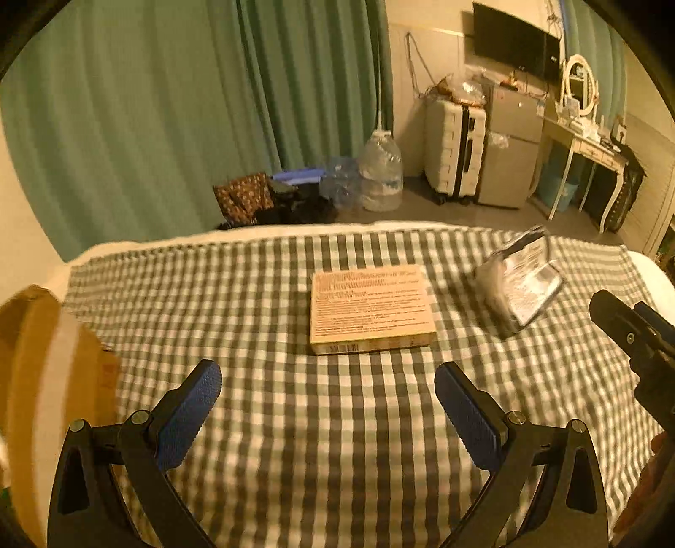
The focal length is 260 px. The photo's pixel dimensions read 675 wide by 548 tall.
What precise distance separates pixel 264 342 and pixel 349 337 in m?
0.08

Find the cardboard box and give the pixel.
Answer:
[47,358]

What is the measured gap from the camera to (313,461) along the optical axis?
163mm

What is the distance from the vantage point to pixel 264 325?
242 millimetres

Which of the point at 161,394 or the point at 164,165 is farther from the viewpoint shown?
the point at 164,165

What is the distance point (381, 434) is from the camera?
6.75 inches

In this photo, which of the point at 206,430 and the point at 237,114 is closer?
the point at 206,430

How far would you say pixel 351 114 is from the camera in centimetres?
143.3

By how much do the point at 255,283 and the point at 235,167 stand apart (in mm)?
1340

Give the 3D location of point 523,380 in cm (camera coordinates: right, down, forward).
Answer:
(17.5, 8.2, 17.3)

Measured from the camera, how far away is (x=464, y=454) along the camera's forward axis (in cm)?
14.9

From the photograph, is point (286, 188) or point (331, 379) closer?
point (331, 379)

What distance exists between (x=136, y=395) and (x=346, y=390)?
21.7cm

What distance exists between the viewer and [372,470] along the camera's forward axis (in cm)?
15.4

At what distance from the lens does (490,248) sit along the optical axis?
25.9 centimetres

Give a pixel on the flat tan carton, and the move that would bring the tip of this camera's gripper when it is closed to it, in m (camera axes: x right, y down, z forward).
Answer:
(371, 310), offset (0.036, -0.017, 0.078)

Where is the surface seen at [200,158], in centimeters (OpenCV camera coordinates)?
(-58.0, -59.1, 97.4)

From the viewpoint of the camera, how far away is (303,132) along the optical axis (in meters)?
1.57

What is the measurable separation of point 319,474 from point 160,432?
0.473 ft
